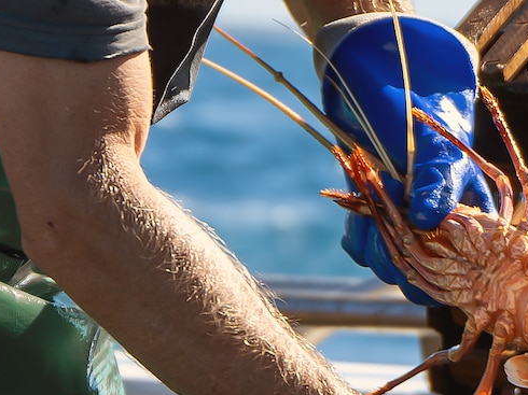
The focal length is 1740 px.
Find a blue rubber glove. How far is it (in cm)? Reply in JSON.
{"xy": [387, 121], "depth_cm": 132.7}
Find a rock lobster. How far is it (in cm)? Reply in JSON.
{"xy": [510, 284], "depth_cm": 131.4}
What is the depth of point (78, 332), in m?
1.228
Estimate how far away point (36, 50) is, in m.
0.970
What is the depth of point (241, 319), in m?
1.022
